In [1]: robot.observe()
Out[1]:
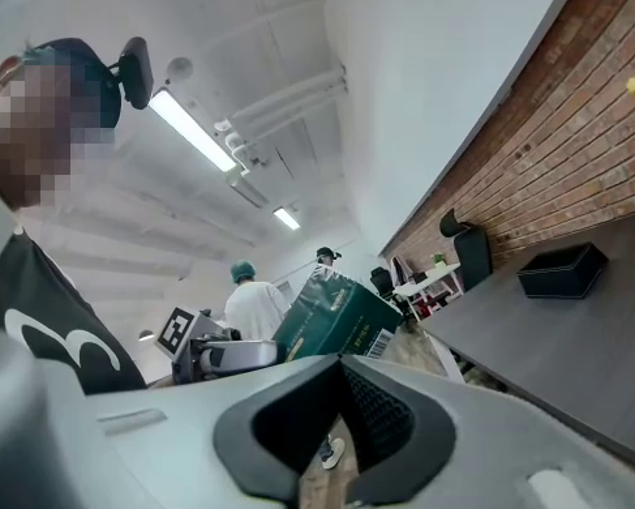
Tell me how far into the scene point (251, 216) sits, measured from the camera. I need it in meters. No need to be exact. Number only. 4.1
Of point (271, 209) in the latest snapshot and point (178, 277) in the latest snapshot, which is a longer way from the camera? point (178, 277) in the latest snapshot
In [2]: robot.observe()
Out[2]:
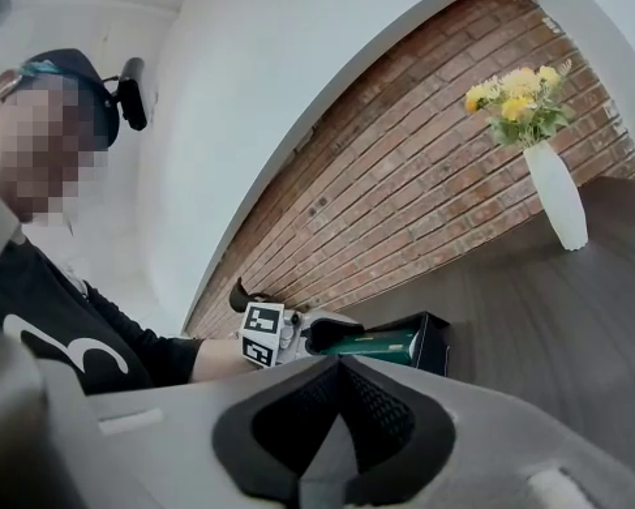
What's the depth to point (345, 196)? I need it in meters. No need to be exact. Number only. 0.7
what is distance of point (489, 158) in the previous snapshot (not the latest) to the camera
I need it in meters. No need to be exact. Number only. 0.8
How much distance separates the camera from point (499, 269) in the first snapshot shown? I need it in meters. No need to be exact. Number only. 0.8
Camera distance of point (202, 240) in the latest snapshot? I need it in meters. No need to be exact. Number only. 1.2
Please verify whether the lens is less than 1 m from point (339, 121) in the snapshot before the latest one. Nope.
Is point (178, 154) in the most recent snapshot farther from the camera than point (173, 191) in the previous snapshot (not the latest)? Nope.
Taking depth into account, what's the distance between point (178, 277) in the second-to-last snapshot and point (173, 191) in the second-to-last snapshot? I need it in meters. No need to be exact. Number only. 2.5
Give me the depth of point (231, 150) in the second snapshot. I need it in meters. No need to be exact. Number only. 0.8
